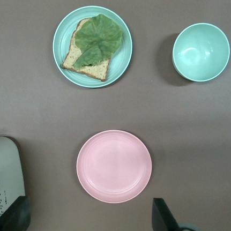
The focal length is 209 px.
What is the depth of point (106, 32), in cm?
50.5
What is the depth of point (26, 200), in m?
0.15
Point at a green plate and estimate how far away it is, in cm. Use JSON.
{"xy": [122, 60], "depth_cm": 52.9}
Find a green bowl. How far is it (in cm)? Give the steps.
Position in the image: (200, 52)
Opposite edges: (172, 52), (230, 52)
Span in the image = 230 - 172 = 58 px
Real span: about 13.1 cm
Depth = focal length * real span / span in the image = 209 * 13.1 / 58 = 47.2 cm
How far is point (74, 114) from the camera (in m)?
0.55
